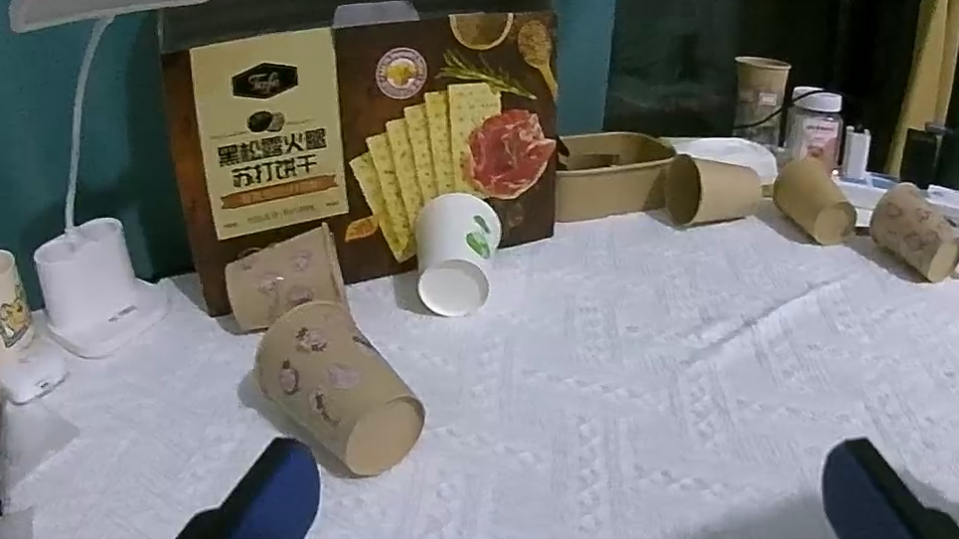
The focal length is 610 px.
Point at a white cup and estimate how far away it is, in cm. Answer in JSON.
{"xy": [456, 229], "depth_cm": 47.3}
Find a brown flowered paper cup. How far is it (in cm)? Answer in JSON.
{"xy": [318, 368], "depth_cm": 30.7}
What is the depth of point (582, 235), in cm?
61.2
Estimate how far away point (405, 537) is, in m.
0.282
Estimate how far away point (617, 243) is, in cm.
59.8
